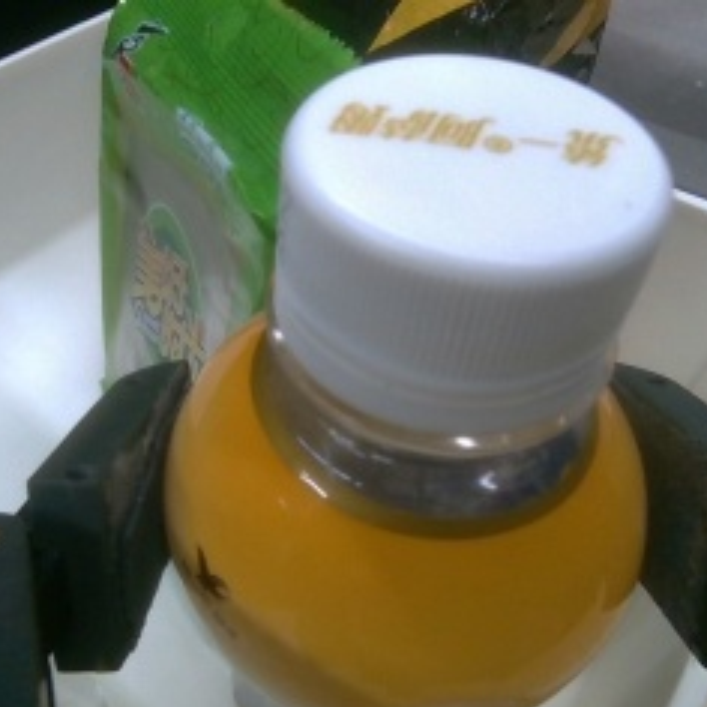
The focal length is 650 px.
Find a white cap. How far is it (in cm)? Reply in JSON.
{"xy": [477, 187], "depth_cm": 4.9}
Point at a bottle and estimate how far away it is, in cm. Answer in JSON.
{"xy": [405, 501], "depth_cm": 6.2}
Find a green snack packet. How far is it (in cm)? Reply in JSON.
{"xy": [217, 64], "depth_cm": 12.6}
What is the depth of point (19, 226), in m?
0.283
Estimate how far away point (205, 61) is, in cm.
13.0
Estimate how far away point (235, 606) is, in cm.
6.9
